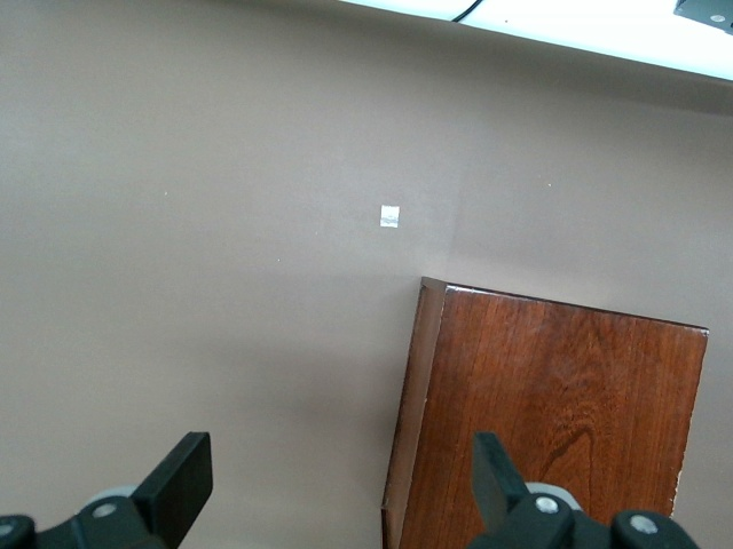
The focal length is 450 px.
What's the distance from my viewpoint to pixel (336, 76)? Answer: The depth is 609 millimetres.
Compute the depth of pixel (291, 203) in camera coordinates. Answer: Depth: 618 millimetres.
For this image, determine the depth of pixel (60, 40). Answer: The depth is 604 millimetres.
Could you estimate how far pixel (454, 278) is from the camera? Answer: It's roughly 626 millimetres from the lens.
